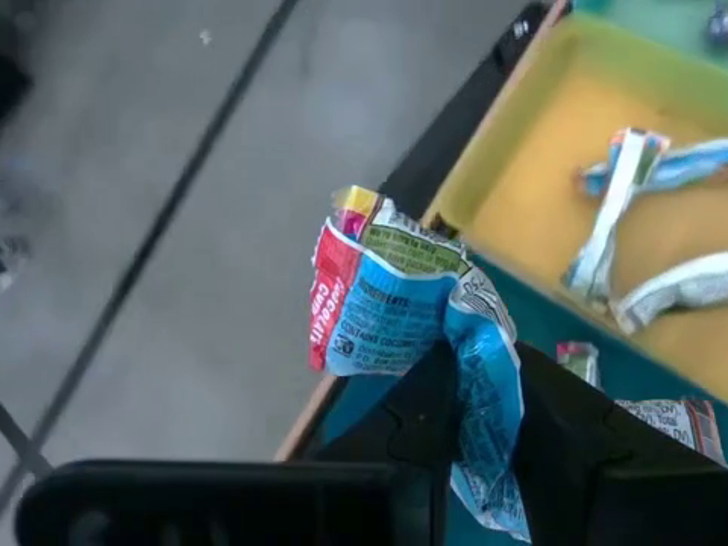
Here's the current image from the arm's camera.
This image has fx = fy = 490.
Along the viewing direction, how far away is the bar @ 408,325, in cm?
The bar @ 408,325 sits about 10.5 cm away.

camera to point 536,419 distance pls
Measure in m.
The camera is 0.073 m from point 536,419.

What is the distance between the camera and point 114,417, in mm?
1603 mm.

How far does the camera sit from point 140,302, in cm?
164.2 cm or so.

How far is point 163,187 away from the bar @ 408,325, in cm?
Just about 174.5 cm.

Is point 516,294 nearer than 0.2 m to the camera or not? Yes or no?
No

